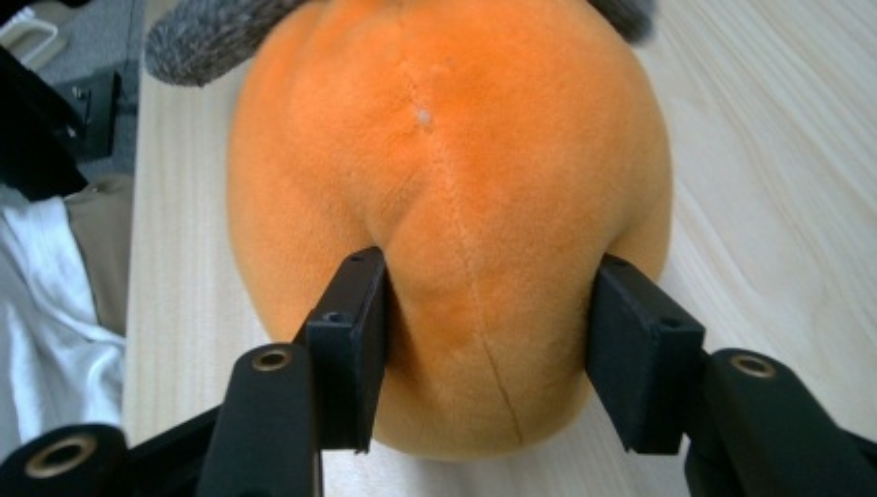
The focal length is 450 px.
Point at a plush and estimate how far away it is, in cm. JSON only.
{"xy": [449, 137], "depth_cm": 7.9}
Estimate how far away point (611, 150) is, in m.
0.086
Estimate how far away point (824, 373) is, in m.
0.147
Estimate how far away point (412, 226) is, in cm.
8.1
